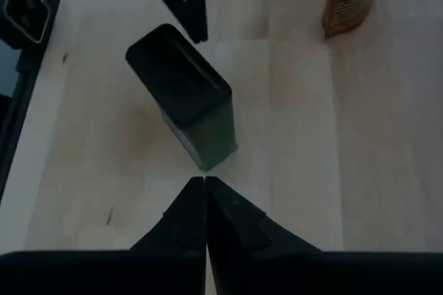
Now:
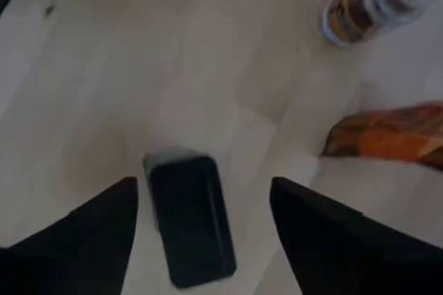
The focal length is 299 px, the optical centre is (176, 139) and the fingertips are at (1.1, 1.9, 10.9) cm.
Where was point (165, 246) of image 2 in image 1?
[159, 99]
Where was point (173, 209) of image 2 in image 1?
[153, 70]
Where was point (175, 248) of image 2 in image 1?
[166, 93]
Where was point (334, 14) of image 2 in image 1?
out of view
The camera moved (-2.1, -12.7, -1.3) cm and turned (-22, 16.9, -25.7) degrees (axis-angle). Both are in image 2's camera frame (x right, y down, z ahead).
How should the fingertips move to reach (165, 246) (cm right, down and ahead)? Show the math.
In image 1: (159, 99)
Lens distortion: small
With the camera's turn undone = (159, 99) rotated by (22, -16.9, 25.7) degrees = (112, -61)
Parallax in y = -61 - 246 = -307 px
Pixels from centre = -61 - 139 = -200 px
Depth = (focal length * move down - pixels from centre * move ahead) / parallax = (299 * (-12.7) - (-200) * (-1.3)) / (-307) = (-3797.3 - 260) / (-307) = -4057.3 / (-307) = 13.2 cm
Right of the camera = (x - centre x) * depth / focal length = (165 - 176) * 13.2 / 299 = -0.5 cm
Down from the camera = (y - centre y) * depth / focal length = (246 - 139) * 13.2 / 299 = 4.7 cm
Offset = (right, down, depth) - fingertips = (-0.5, 4.7, 13.2) - (1.1, 1.9, 10.9) = (-1.6, 2.8, 2.3) cm
Is that point where the fingertips would close? no
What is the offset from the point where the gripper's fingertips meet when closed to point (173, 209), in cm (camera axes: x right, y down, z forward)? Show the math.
In image 1: (153, 70)
Lens distortion: small
With the camera's turn undone = (153, 70) rotated by (22, -16.9, 25.7) degrees = (120, -103)
Parallax in y = -103 - 209 = -312 px
Pixels from centre = -103 - 139 = -242 px
Depth = (focal length * move down - pixels from centre * move ahead) / parallax = (299 * (-12.7) - (-242) * (-1.3)) / (-312) = (-3797.3 - 314.6) / (-312) = -4111.9 / (-312) = 13.2 cm
Right of the camera = (x - centre x) * depth / focal length = (173 - 176) * 13.2 / 299 = -0.1 cm
Down from the camera = (y - centre y) * depth / focal length = (209 - 139) * 13.2 / 299 = 3.1 cm
Offset = (right, down, depth) - fingertips = (-0.1, 3.1, 13.2) - (1.1, 1.9, 10.9) = (-1.2, 1.2, 2.3) cm
Is that point where the fingertips would close? no
